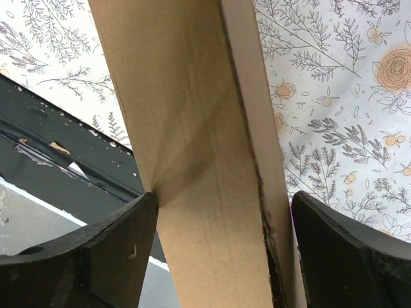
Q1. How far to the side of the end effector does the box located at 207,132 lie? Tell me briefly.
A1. About 0.7 cm to the left, I think.

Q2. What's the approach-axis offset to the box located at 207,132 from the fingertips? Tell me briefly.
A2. Something like 0.7 cm.

